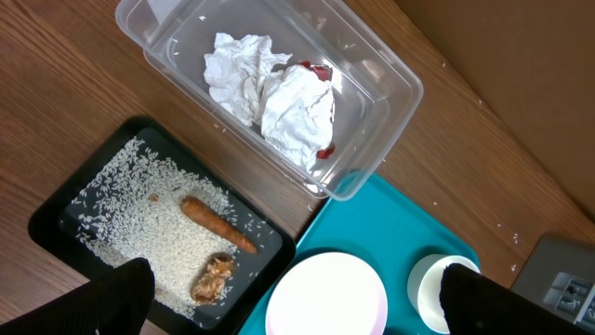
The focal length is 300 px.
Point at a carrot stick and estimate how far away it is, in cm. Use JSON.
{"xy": [197, 210], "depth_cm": 38.5}
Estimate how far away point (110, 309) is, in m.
0.074
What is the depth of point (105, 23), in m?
0.378
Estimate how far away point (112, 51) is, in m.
0.380
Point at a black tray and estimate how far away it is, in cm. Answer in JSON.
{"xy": [54, 223], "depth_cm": 36.4}
